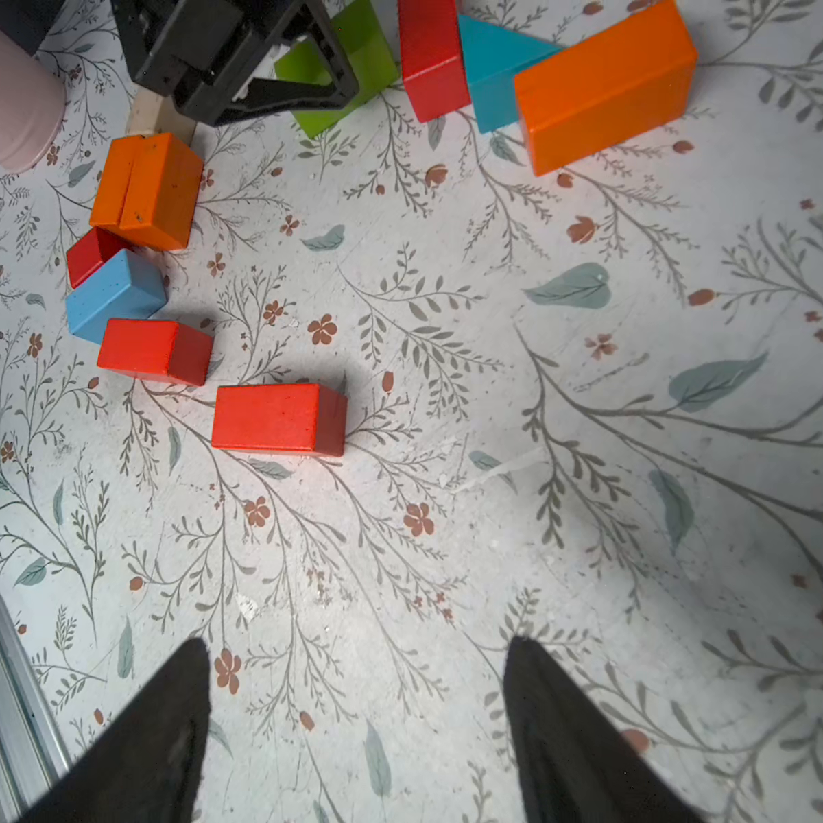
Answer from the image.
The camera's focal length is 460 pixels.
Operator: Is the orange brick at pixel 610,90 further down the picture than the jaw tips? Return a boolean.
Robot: false
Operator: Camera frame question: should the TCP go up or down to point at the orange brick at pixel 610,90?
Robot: up
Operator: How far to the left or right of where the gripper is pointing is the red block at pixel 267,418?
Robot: 1.8 inches left
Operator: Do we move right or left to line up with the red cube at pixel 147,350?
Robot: left
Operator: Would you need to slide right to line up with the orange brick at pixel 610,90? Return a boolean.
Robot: true
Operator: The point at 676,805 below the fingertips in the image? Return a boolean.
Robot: true
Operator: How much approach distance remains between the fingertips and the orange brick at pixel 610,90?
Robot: 5.8 inches
